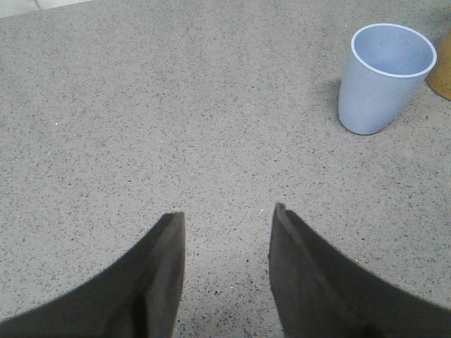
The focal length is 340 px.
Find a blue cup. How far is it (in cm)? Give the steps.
Location: (392, 58)
Opposite edges: (348, 56), (410, 99)
Size in pixels = √((410 − 348)² + (99 − 56)²) = 75 px
Actual size ≈ 7.7 cm
Distance = focal length × actual size / size in pixels = 340 × 7.7 / 75 = 34.9 cm
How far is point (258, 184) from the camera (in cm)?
37.5
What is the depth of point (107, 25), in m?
0.541
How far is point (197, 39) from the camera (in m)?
0.517
